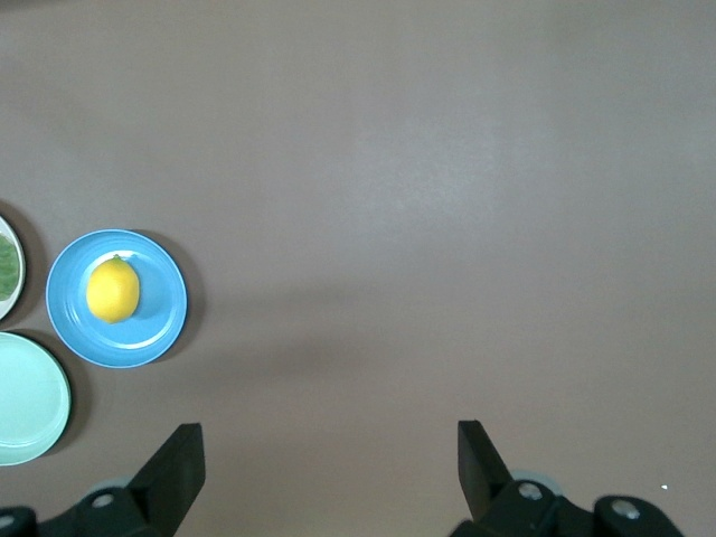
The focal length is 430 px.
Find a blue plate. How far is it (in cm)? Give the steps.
Pixel: (158, 321)
Endpoints: (46, 298), (187, 298)
Span in pixels = 187 - 46 = 141 px
True span ≈ 20.0 cm
Depth = focal length × true span / span in pixels = 430 × 20.0 / 141 = 61.0 cm
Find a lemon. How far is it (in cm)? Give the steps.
Pixel: (113, 289)
Endpoints: (92, 312), (134, 271)
Span in pixels = √((134 - 92)² + (312 - 271)²) = 59 px
True span ≈ 7.5 cm
Depth = focal length × true span / span in pixels = 430 × 7.5 / 59 = 54.7 cm
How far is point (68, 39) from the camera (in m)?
0.597
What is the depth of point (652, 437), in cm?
64.3
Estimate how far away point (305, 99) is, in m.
0.601
